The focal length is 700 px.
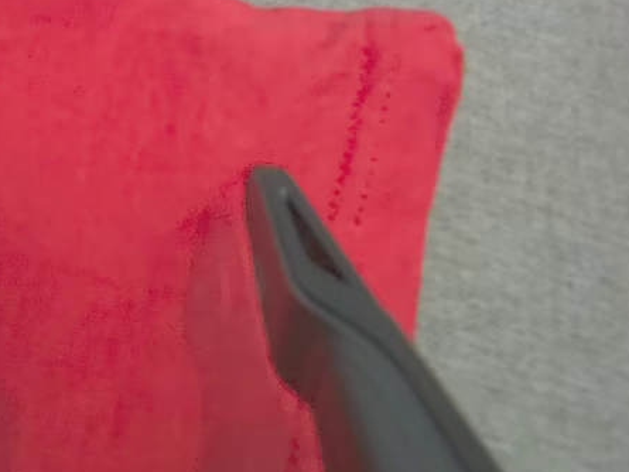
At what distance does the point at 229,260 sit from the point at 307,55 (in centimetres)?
4.6

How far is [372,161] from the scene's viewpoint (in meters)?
0.136

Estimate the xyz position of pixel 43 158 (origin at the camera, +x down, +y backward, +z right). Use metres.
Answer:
(-0.013, -0.111, -0.046)

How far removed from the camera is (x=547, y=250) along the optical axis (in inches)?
5.83

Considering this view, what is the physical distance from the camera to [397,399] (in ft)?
0.250

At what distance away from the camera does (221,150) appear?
12.8cm

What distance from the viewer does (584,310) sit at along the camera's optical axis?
146mm

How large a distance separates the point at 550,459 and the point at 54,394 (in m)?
0.083

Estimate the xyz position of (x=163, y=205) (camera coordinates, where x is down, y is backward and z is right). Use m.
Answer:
(-0.005, -0.118, -0.026)

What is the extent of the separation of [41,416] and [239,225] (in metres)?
0.046

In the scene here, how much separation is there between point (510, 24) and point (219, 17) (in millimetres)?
70

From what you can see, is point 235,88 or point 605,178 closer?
point 235,88

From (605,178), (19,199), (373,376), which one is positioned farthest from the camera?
(605,178)

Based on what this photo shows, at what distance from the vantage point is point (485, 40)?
6.41 inches

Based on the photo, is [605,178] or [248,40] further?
[605,178]

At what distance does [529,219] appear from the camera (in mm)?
149

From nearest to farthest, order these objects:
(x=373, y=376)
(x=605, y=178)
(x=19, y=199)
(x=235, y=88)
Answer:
(x=373, y=376), (x=19, y=199), (x=235, y=88), (x=605, y=178)

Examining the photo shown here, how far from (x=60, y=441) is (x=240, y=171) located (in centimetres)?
5.6

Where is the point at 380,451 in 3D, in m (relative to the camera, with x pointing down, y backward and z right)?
(0.020, -0.073, 0.006)

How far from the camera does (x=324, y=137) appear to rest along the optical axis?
134 millimetres

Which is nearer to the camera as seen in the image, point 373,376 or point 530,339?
point 373,376

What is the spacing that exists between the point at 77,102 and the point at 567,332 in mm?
98

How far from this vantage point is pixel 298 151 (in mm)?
132
